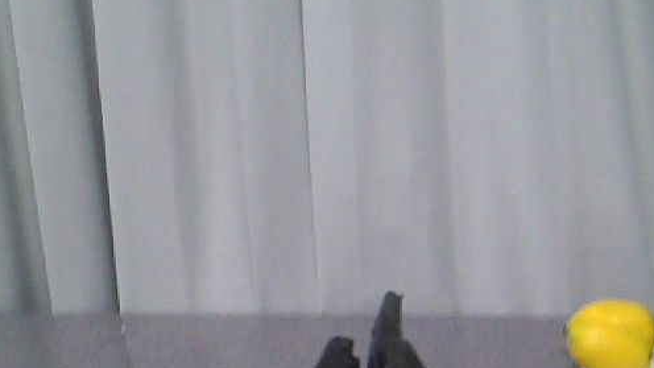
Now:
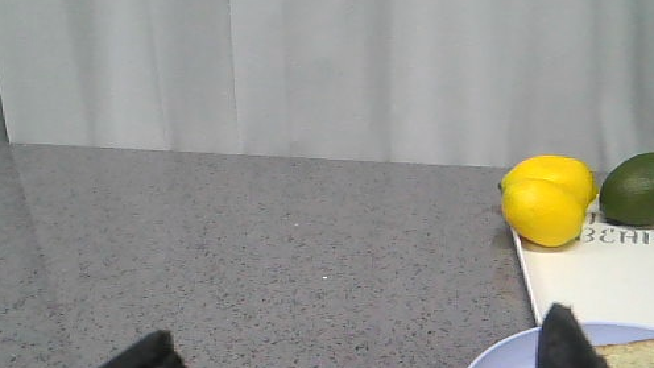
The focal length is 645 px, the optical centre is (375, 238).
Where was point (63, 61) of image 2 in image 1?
[173, 240]
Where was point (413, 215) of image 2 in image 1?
[484, 360]
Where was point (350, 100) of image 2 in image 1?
[418, 260]
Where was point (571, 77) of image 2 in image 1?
[622, 229]
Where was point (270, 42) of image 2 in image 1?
[348, 214]
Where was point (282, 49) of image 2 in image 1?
[358, 219]
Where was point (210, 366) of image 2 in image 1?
out of view
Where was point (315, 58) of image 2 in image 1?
[387, 225]
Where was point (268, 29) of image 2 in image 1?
[345, 203]
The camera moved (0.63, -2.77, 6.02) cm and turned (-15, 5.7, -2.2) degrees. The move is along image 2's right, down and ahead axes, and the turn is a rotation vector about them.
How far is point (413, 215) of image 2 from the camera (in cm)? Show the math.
Same point in image 1: (484, 360)
Lens distortion: small
Corrected for the turn = (484, 360) rotated by (15, -5.7, 2.2) degrees = (416, 192)
Shift in y = 192 − 215 = -23 px
Pixels from centre = 192 − 238 = -46 px
Depth = (focal length × move down − pixels from centre × move ahead) / shift = (645 × (-2.77) − (-46) × 6.02) / (-23) = (-1786.65 − (-276.92)) / (-23) = -1509.73 / (-23) = 65.6 cm
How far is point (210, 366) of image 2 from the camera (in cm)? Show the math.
Same point in image 1: out of view, so can't triangulate
Depth by eye ≈ 43.6 cm
